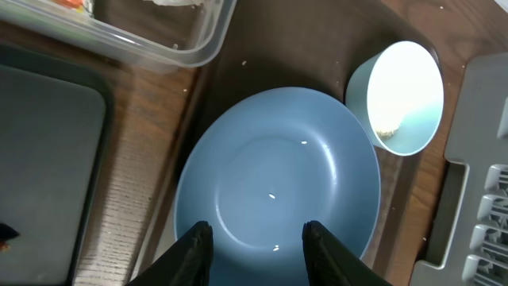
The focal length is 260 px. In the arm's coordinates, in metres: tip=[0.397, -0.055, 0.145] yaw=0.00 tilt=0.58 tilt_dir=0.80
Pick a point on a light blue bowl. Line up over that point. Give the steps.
Light blue bowl: at (281, 170)
Going straight down, the gripper lands at: (192, 179)
Error right in the picture ≈ 0.098 m
Error up in the picture ≈ -0.003 m
Picture right, in the arm's axes = (cos(yaw), sin(yaw)) = (cos(0.00), sin(0.00)) = (1.000, 0.000)
Picture up, in the arm's axes = (-sin(yaw), cos(yaw)) = (0.000, 1.000)
Move = error right × picture right + error up × picture up = 0.098 × (1.000, 0.000) + (-0.003) × (0.000, 1.000) = (0.098, -0.003) m
Target = tip + move = (0.397, -0.055) + (0.098, -0.003) = (0.495, -0.058) m
Distance to move = √(0.098² + (-0.003)²) = 0.098 m
Lined up before moving (within 0.02 m)? 0.098 ≥ 0.02, so no
